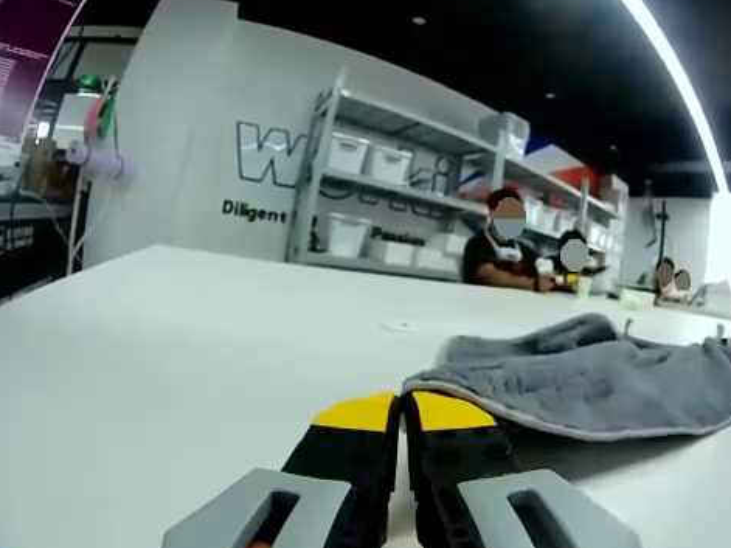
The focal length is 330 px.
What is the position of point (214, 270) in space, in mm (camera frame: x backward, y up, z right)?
(-649, 2, -320)

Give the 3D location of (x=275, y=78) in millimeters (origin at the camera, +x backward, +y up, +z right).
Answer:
(-2361, 1618, -804)

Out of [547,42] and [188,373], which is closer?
[188,373]

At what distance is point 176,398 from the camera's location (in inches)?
7.02

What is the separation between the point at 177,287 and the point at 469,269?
1616 millimetres

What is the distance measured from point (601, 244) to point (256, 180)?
13.629ft

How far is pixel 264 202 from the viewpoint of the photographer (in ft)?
8.29

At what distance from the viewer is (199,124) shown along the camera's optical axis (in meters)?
2.18

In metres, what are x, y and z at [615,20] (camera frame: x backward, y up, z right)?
(-1.376, 1.907, 1.855)

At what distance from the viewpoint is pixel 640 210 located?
4.26 meters

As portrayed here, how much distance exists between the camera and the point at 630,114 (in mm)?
2466

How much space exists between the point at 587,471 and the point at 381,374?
0.632 feet

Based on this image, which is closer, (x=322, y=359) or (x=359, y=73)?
(x=322, y=359)

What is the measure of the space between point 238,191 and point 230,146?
0.37m

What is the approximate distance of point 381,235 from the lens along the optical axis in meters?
2.97

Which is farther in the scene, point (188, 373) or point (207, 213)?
point (207, 213)

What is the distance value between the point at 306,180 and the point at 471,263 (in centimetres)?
145.9

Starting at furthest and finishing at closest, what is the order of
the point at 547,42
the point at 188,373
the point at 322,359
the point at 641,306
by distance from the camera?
the point at 547,42, the point at 641,306, the point at 322,359, the point at 188,373

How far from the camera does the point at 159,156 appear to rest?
1.99m

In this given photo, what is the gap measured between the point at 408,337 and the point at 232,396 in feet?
0.88

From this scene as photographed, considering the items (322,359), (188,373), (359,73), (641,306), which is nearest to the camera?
(188,373)

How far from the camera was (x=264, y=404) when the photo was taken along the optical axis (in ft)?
0.67

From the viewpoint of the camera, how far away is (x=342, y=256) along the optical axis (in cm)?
227.6
